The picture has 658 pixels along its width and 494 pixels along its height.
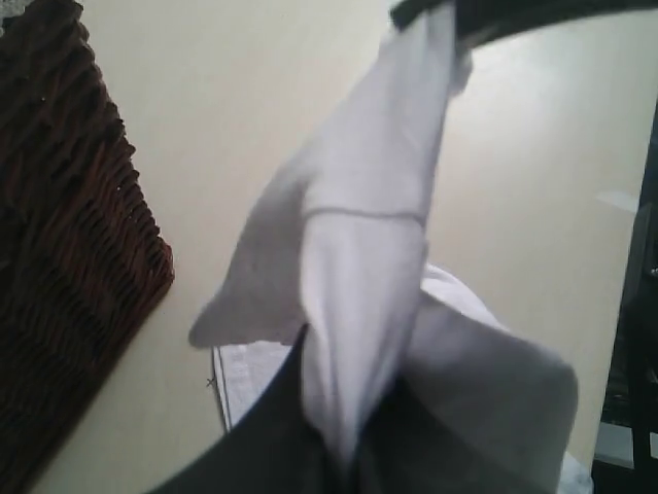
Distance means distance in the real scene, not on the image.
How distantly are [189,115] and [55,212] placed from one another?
320 mm

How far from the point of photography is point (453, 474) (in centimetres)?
6.2

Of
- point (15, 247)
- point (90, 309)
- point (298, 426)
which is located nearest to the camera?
point (298, 426)

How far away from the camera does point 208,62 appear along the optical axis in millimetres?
596

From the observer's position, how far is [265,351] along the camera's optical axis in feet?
1.497

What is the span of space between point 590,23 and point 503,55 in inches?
5.46

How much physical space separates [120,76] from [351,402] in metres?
0.598

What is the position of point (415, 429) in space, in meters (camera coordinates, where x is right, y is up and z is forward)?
(0.012, -0.026, 0.074)

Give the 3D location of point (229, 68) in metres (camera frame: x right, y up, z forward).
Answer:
(-0.118, 0.211, 0.593)

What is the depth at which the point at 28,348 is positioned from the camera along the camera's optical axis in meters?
0.309

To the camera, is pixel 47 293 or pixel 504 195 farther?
pixel 504 195

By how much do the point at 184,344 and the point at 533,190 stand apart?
1.263 ft

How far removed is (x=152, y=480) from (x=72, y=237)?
22.1 cm

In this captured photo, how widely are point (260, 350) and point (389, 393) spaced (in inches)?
15.15

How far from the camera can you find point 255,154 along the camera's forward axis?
54.2 centimetres

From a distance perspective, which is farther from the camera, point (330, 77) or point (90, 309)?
point (330, 77)

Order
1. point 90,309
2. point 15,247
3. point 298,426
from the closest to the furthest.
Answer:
point 298,426 → point 15,247 → point 90,309

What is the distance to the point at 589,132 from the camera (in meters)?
0.577

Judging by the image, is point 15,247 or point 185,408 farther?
point 185,408

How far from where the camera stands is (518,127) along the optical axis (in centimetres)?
57.5

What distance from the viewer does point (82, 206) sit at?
0.963 feet

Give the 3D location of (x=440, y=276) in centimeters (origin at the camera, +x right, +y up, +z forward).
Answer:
(10.8, -2.8, 49.2)

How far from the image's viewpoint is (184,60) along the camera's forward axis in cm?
59.6
